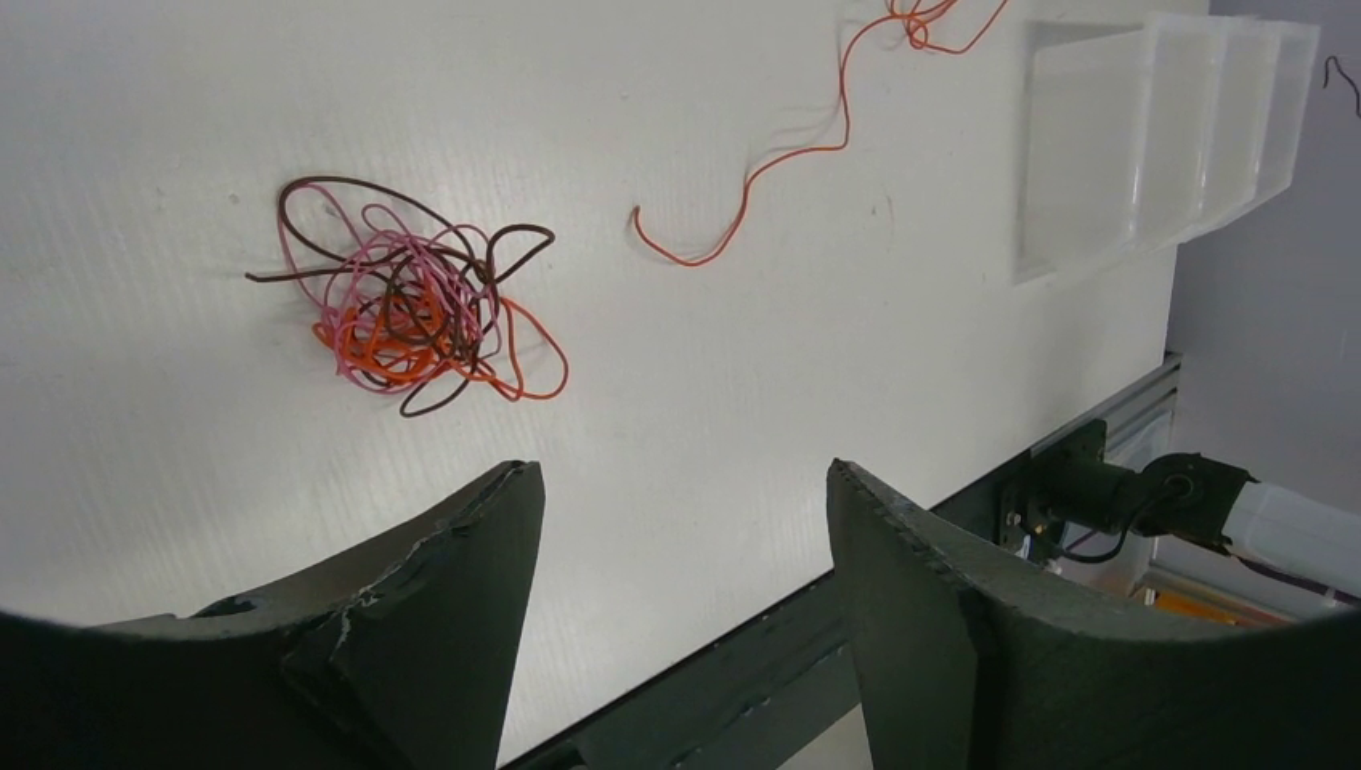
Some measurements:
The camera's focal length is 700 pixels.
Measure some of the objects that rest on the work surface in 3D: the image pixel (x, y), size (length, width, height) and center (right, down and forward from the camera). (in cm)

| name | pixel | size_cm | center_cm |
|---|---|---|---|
| tangled string bundle | [424, 320] | [10.4, 8.8, 4.6] | [-8.5, -2.8, 25.6] |

